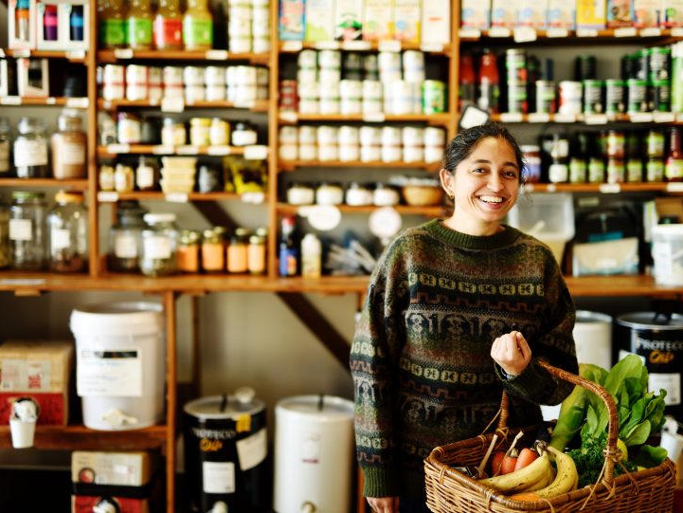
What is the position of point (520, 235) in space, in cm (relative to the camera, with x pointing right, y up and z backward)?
(47, 5, -214)

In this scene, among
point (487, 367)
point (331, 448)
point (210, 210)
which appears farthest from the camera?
point (210, 210)

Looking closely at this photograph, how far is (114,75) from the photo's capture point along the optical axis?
12.3 feet

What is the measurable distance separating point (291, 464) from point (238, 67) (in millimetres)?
1810

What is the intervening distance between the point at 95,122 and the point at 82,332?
998mm

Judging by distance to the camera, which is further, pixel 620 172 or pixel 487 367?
pixel 620 172

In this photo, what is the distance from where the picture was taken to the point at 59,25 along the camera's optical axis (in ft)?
12.4

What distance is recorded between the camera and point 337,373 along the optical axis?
168 inches

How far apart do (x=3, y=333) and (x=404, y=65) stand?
7.97ft

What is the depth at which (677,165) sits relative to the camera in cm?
388

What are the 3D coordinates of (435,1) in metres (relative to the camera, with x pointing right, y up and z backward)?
(0.43, 1.18, -3.78)

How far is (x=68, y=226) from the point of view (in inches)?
154

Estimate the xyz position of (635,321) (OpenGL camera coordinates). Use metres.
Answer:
(1.36, -0.30, -3.78)

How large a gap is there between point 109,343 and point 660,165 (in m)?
2.68

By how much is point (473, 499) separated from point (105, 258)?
274cm

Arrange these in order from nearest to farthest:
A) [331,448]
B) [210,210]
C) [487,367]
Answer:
1. [487,367]
2. [331,448]
3. [210,210]

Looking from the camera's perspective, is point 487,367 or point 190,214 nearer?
point 487,367

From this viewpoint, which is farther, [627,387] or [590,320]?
[590,320]

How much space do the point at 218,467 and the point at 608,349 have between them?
181 centimetres

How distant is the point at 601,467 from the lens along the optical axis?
183cm

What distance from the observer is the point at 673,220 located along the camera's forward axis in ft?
13.1

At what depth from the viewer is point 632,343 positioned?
143 inches

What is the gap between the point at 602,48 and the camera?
4141 millimetres
